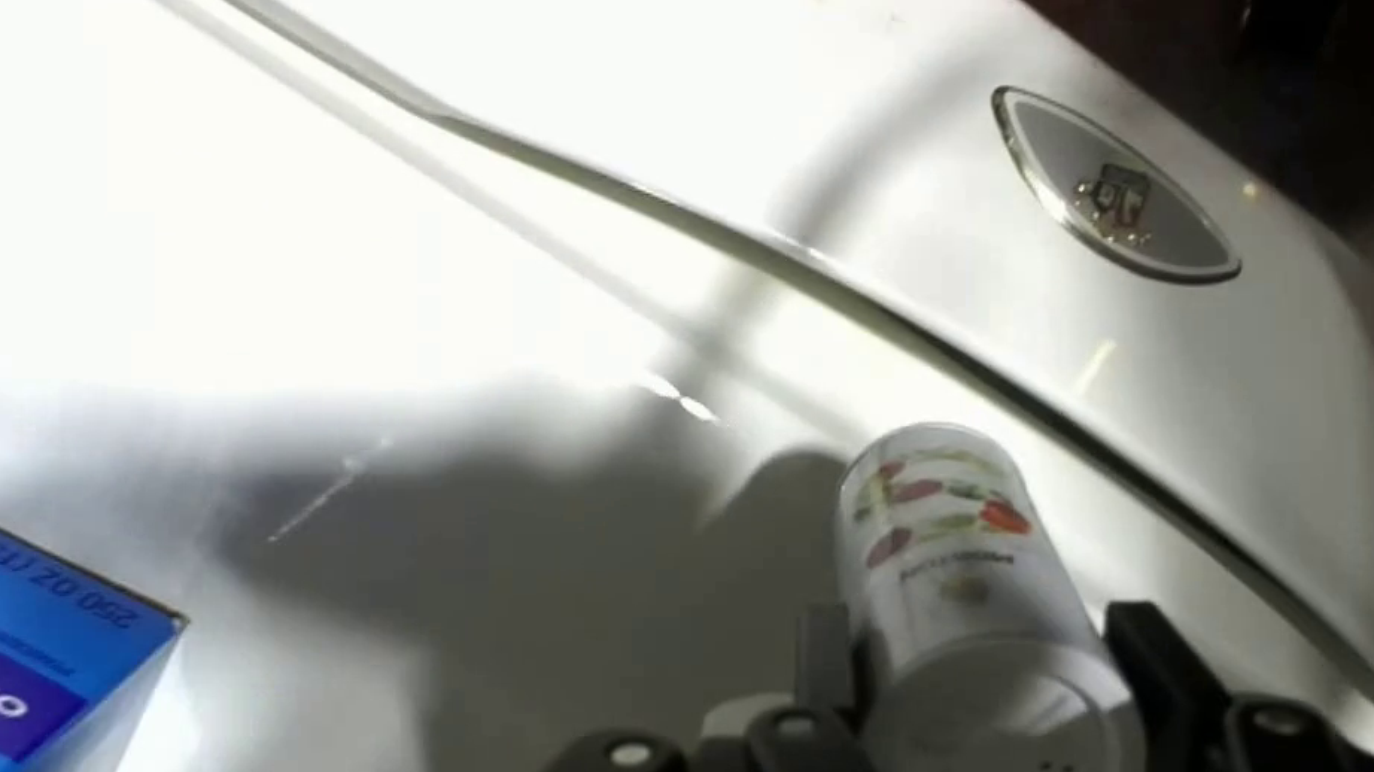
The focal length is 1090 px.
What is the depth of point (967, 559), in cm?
16.3
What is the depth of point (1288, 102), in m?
1.45
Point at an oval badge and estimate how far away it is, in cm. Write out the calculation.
Position in the image: (1109, 195)
Edges: (995, 112), (1223, 279)
Span in pixels = sqrt((1223 - 995)^2 + (279 - 112)^2) = 283 px
Actual span: about 9.8 cm
Distance = focal length * actual span / span in pixels = 1090 * 9.8 / 283 = 37.7 cm
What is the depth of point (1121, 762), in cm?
15.0
